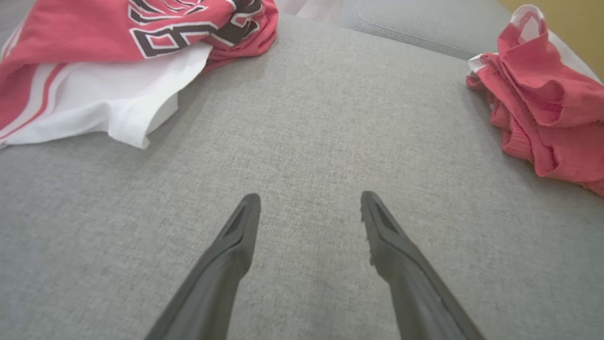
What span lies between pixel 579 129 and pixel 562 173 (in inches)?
1.35

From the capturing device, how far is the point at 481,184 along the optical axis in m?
0.175

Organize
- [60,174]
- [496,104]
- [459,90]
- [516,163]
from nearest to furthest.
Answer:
[60,174]
[516,163]
[496,104]
[459,90]

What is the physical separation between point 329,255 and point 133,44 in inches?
7.59

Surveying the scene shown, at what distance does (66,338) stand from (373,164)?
184 mm

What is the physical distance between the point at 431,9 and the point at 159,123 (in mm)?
635

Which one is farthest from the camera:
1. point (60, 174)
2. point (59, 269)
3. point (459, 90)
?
point (459, 90)

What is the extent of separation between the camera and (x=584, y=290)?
0.446ft

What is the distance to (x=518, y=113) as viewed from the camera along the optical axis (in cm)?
18.9

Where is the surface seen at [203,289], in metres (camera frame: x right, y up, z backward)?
(-0.025, -0.031, -0.065)

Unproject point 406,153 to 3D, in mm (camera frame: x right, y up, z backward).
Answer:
(77, 13, -186)

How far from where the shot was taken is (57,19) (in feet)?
0.546

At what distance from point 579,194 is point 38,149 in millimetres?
383

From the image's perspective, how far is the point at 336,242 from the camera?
0.140m

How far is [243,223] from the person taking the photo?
8.8cm

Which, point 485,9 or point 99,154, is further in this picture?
point 485,9

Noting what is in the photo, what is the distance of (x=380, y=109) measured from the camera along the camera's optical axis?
8.55 inches

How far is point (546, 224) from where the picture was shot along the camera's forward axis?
0.161 m

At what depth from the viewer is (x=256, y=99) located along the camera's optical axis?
205 mm

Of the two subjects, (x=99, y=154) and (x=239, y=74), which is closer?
(x=99, y=154)

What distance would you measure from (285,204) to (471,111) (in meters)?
0.202

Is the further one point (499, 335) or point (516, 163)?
point (516, 163)

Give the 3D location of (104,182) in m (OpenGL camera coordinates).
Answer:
(-0.113, -0.007, -0.147)
